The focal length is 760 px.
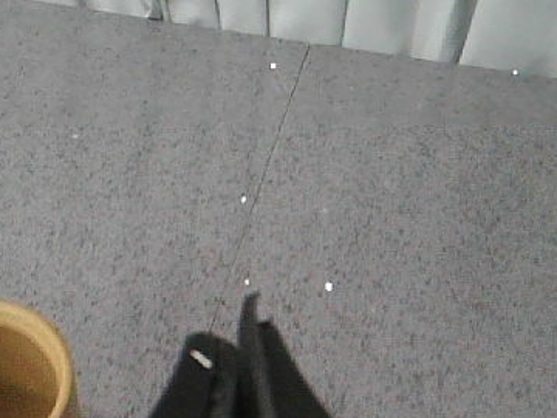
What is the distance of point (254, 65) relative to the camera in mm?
690

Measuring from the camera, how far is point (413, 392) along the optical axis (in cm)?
44.7

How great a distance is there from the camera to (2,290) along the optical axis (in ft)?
1.55

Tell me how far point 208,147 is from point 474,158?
0.21m

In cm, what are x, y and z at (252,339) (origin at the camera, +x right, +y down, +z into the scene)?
(-0.4, 1.8, 10.9)

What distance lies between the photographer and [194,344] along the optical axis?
0.11 metres

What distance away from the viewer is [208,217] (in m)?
0.54

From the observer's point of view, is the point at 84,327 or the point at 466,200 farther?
the point at 466,200

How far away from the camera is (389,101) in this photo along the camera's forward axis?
66.2 centimetres

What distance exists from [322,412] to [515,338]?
42.0cm

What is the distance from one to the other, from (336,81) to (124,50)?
198 millimetres

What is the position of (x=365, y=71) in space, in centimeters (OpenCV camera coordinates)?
(7.9, -12.4, 69.6)

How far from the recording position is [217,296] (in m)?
0.49

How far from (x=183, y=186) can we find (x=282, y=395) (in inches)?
18.74

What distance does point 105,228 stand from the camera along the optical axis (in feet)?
1.71

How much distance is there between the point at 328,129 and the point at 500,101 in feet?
0.52

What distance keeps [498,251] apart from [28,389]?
33.8cm

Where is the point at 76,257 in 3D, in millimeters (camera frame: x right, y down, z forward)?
(-134, 33, 501)

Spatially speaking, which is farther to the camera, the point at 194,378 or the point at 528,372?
the point at 528,372

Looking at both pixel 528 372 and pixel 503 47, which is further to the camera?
pixel 503 47

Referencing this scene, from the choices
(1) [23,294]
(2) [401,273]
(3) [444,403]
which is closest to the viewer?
(3) [444,403]

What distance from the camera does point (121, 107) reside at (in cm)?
62.9

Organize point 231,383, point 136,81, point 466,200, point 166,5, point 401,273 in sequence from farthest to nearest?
point 166,5 > point 136,81 > point 466,200 > point 401,273 > point 231,383
